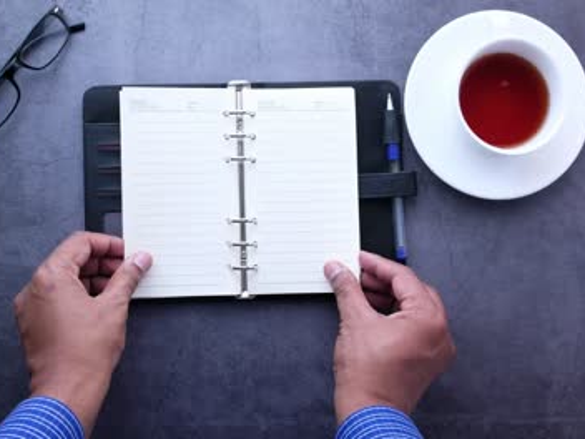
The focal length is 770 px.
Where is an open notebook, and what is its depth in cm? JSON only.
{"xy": [238, 188], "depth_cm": 64.5}
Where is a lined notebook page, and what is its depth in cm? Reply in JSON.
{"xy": [176, 188], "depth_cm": 64.2}
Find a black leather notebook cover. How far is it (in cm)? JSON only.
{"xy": [366, 158], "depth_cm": 65.8}
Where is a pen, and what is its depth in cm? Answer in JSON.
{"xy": [394, 168], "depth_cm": 65.3}
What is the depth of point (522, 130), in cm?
62.5
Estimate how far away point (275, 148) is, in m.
0.646
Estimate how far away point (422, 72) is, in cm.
63.1
